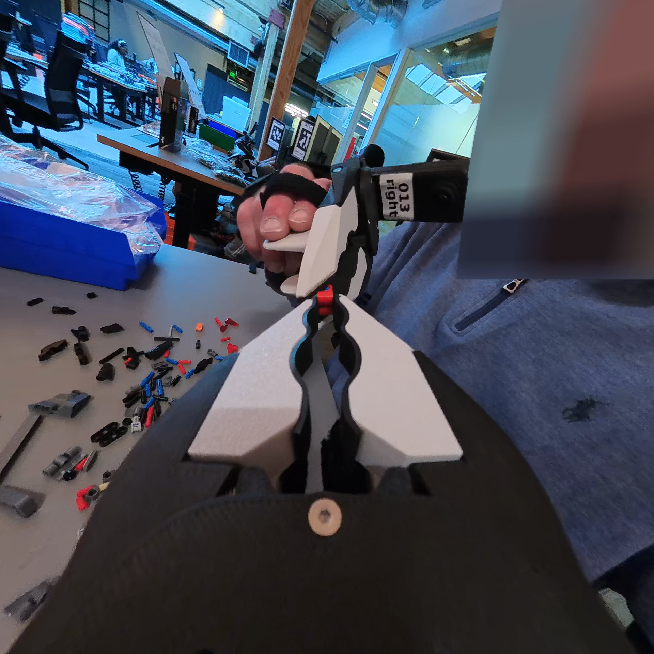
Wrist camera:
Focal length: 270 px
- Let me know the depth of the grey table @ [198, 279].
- Approximately 550 mm.
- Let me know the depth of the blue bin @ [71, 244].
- Approximately 375 mm.
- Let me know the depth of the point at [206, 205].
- Approximately 2060 mm.
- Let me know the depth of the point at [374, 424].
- Approximately 70 mm.
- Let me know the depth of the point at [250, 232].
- Approximately 220 mm.
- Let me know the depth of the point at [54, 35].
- Approximately 4486 mm.
